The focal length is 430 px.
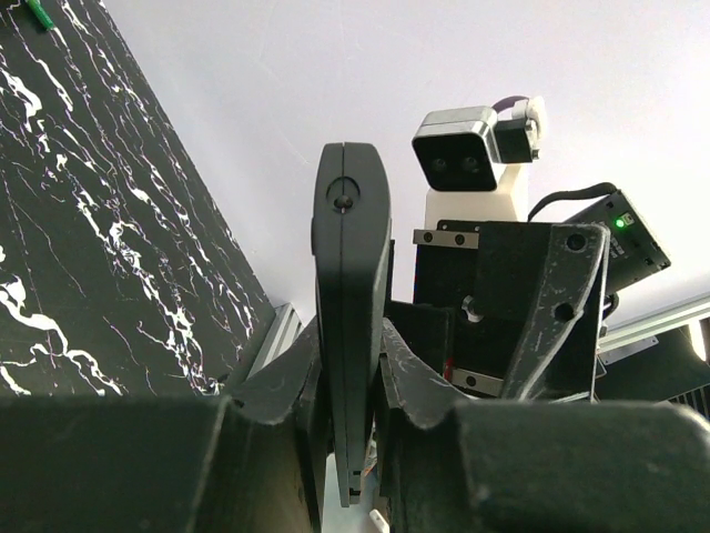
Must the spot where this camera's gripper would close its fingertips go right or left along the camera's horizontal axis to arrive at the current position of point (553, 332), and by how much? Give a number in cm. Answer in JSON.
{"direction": "right", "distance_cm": 8.3}

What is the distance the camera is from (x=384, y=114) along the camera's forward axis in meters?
0.70

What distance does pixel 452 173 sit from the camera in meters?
0.25

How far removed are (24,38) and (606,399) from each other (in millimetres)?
1096

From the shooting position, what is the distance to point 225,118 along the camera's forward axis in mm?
701

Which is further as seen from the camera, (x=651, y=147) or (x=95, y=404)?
(x=651, y=147)

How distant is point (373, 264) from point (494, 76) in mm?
701

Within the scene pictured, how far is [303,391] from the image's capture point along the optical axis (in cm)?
8.5

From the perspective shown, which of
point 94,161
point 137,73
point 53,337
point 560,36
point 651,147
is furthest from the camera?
point 651,147

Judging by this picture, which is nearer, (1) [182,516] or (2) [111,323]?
(1) [182,516]

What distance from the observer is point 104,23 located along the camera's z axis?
0.57 metres

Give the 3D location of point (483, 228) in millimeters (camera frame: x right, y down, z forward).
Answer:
(66, -22, 227)

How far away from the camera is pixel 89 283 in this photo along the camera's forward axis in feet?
1.22

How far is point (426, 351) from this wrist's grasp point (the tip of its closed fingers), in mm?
108

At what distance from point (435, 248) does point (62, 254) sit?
12.10 inches

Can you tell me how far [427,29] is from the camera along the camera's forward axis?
648 mm

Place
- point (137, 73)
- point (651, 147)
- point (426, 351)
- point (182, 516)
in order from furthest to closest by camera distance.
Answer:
point (651, 147)
point (137, 73)
point (426, 351)
point (182, 516)

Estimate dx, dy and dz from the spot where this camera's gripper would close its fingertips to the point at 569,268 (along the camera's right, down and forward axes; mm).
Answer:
(94, -20, 37)

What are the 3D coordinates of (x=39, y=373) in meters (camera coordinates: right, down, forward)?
(-0.220, 0.071, 0.297)

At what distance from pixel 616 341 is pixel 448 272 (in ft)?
2.36

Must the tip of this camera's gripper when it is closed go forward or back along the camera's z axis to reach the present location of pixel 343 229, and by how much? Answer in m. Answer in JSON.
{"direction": "back", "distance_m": 0.075}

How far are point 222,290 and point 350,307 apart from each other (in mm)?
547

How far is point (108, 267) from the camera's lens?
0.40 meters

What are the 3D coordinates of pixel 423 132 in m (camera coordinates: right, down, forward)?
(0.036, -0.075, 0.236)

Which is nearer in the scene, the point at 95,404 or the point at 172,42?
the point at 95,404

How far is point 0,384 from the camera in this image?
270 millimetres

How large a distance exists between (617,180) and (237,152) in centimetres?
63.9
